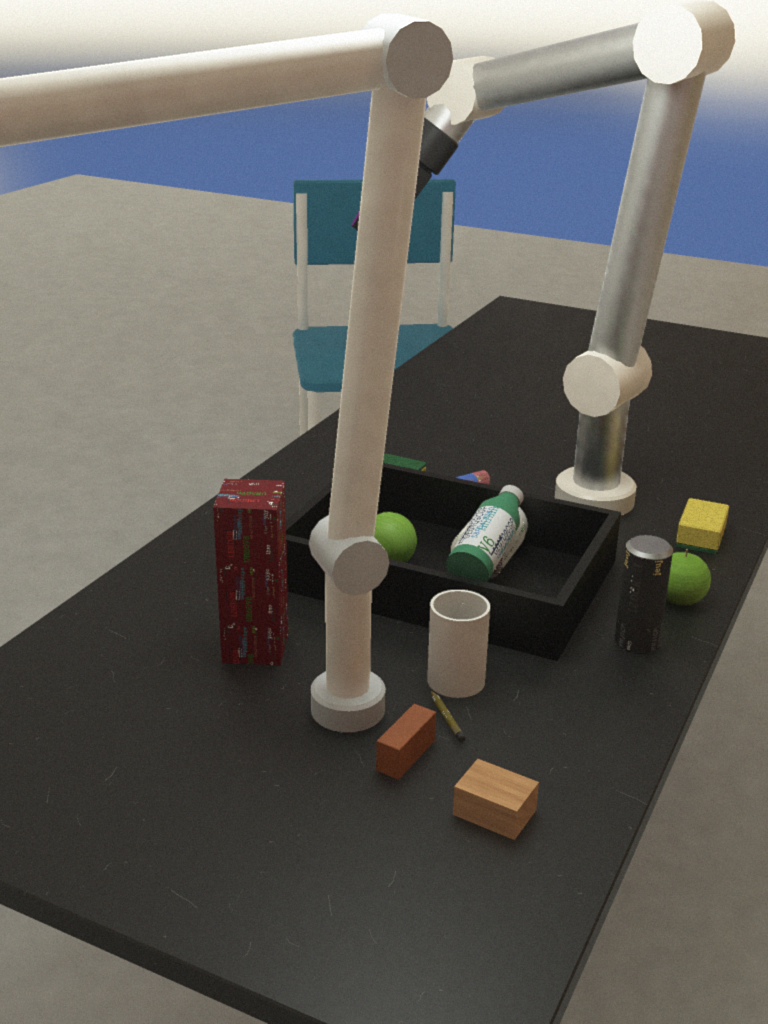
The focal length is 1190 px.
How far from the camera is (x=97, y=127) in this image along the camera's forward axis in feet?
2.957

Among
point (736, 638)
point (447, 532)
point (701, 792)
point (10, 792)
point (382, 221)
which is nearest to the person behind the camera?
point (382, 221)

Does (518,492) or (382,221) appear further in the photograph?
(518,492)

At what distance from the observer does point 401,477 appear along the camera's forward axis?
166.6 centimetres

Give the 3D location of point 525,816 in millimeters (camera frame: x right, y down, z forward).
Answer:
(134, 289, 1129)

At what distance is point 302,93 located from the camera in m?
0.959

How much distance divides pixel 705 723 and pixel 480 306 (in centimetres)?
281.3

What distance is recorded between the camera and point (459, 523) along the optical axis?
5.436 ft

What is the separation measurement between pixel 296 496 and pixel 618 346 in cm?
50.9

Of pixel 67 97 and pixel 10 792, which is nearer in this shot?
pixel 67 97

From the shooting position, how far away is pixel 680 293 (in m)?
5.147

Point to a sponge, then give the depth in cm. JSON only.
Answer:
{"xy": [702, 526], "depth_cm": 160.9}

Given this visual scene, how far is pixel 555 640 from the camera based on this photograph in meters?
1.372

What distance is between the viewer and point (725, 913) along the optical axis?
198.5 centimetres

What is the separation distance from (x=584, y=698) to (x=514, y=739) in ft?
0.369

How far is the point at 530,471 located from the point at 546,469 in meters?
0.027

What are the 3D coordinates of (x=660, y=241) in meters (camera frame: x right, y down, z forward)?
(0.356, -0.348, 1.534)

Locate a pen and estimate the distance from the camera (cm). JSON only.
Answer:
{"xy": [448, 717], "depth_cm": 127.1}

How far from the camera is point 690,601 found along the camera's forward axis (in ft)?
4.835
